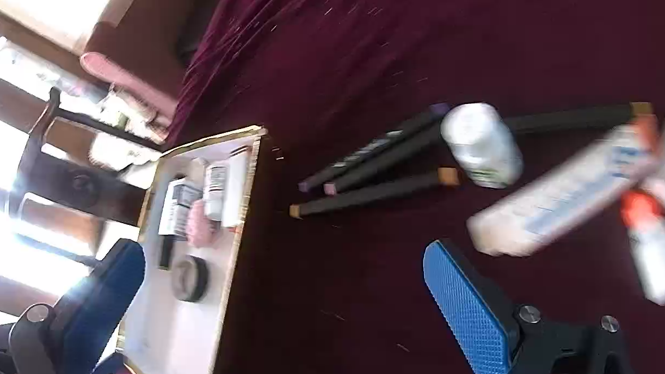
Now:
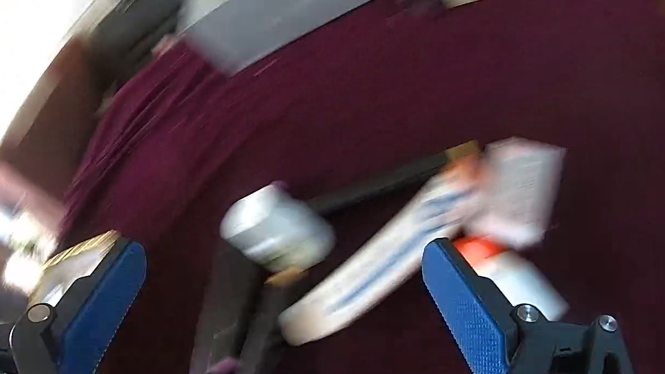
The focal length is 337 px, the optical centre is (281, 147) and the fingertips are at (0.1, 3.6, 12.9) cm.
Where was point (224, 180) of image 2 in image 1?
[399, 78]
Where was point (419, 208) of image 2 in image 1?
[608, 151]
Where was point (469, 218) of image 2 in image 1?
[643, 175]
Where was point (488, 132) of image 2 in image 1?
[663, 99]
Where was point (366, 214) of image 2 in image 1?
[555, 143]
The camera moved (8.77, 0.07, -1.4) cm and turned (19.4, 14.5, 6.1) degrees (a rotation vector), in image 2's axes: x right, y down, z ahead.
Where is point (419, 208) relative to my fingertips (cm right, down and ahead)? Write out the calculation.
In image 1: (608, 151)
Lens distortion: too large to triangulate
Estimated depth ≈ 17.8 cm
Right of the camera ≈ 7.9 cm
Down from the camera ≈ 3.5 cm
From the fingertips = (right, down, depth) - fingertips = (7.9, 3.5, 17.8) - (0.1, 3.6, 12.9) = (7.8, -0.1, 4.9) cm
Between the fingers? no
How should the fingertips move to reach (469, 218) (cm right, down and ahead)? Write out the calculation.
In image 1: (643, 175)
Lens distortion: too large to triangulate
Estimated depth ≈ 15.7 cm
Right of the camera ≈ 10.1 cm
Down from the camera ≈ 3.8 cm
From the fingertips = (right, down, depth) - fingertips = (10.1, 3.8, 15.7) - (0.1, 3.6, 12.9) = (10.0, 0.2, 2.8) cm
Between the fingers? no
